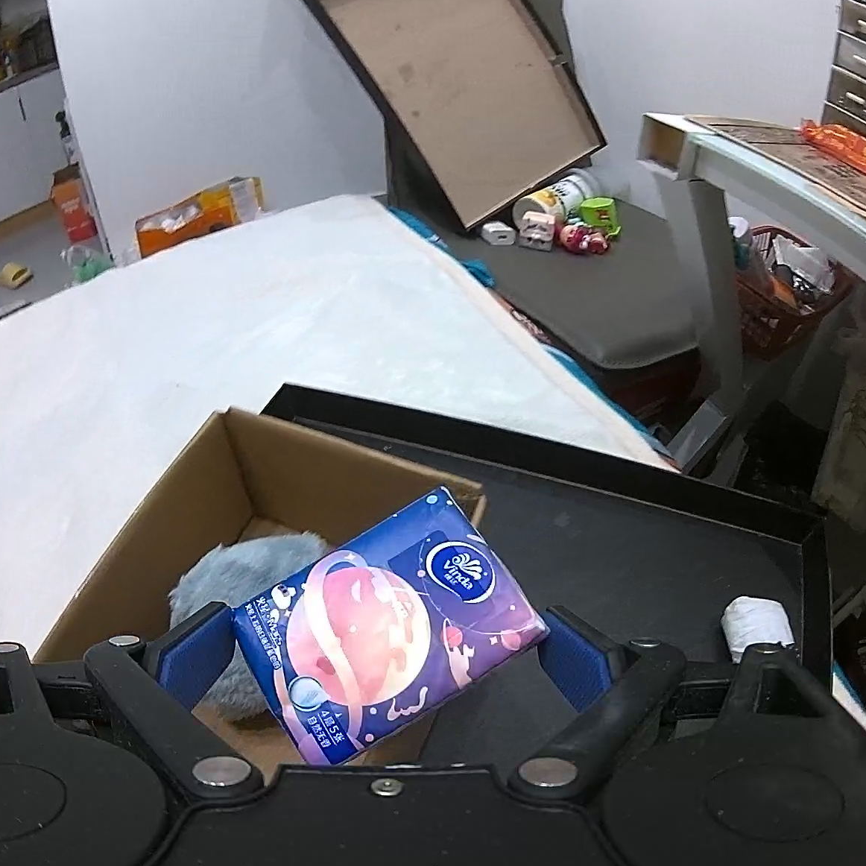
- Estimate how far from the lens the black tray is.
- Estimated at 13.1 in.
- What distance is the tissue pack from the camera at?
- Maybe 4.6 in.
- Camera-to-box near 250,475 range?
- Approximately 12.9 in.
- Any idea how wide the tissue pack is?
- Probably around 1.7 in.
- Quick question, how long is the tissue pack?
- 2.4 in or so.
